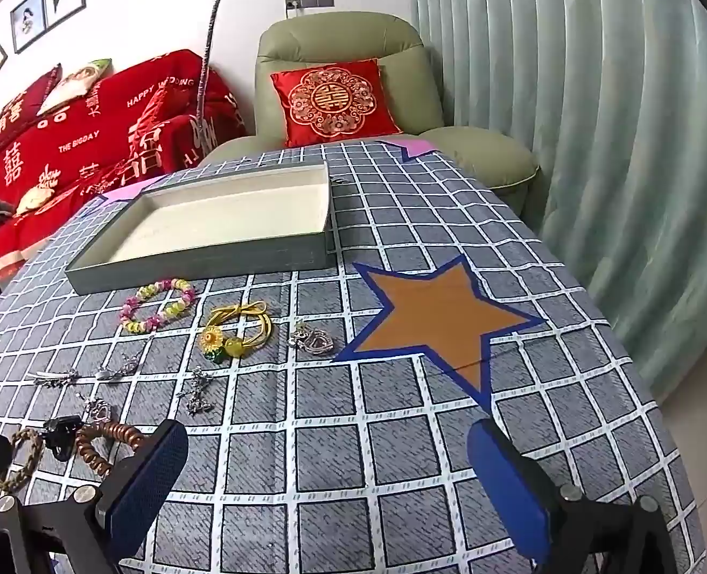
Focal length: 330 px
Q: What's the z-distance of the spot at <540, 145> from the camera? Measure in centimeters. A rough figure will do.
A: 80
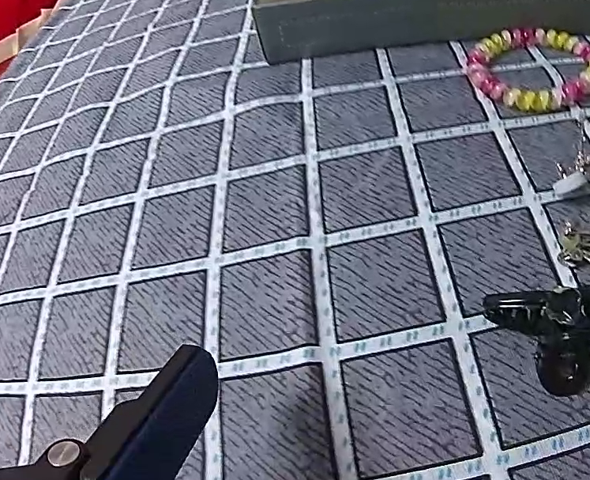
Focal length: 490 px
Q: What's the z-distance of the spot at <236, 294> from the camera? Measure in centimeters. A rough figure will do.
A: 17
